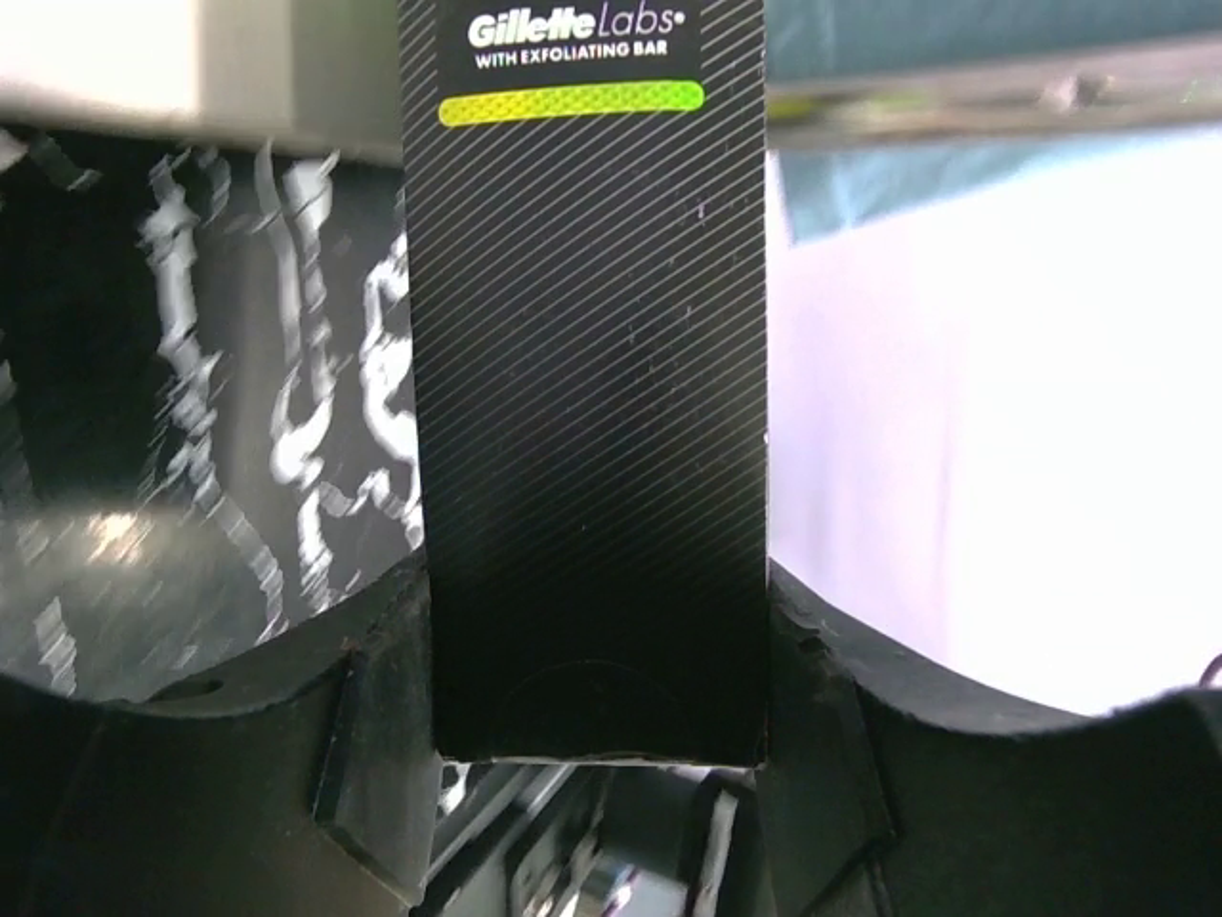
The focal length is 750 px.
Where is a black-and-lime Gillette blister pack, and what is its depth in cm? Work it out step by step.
Position in the image: (583, 134)
Edge pixels: (417, 383), (764, 381)
Apparent size = √((764 - 417)² + (383 - 381)²) = 347 px
Real size ≈ 5.1 cm
Distance = focal length × real size / apparent size = 750 × 5.1 / 347 = 11.0 cm
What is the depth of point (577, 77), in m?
0.103
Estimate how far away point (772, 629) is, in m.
0.112
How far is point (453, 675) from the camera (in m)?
0.116
